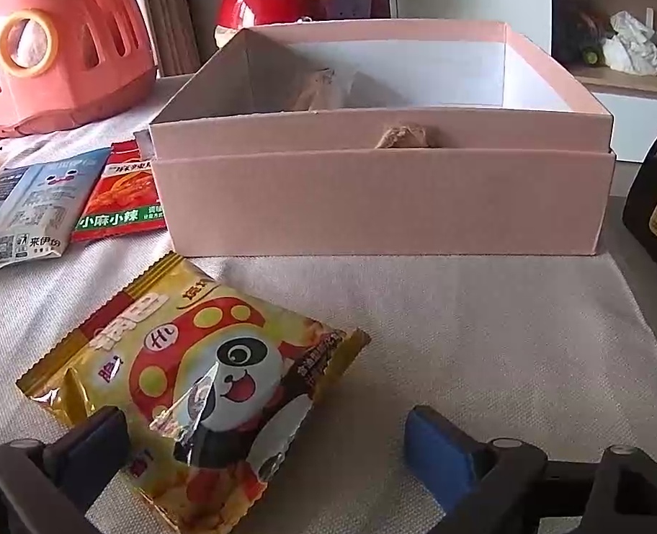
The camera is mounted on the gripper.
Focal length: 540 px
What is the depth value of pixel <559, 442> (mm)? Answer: 151
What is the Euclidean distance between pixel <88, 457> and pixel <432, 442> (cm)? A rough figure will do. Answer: 7
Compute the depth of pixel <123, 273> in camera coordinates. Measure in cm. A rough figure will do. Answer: 24
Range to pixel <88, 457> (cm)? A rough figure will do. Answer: 10
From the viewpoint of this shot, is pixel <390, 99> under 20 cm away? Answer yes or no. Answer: no
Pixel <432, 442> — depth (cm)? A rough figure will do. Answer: 11
